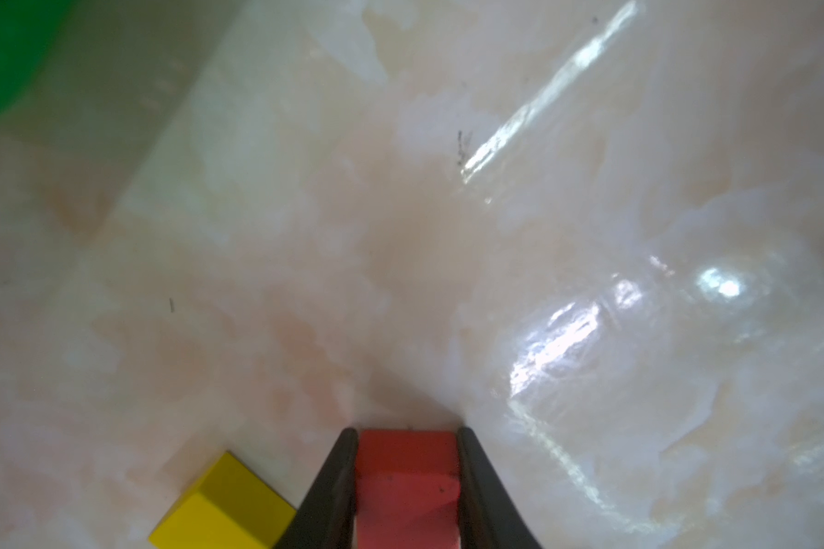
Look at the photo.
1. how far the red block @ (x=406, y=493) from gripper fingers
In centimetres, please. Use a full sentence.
The separation between the fingertips and the red block @ (x=406, y=493) measures 1.3 cm.
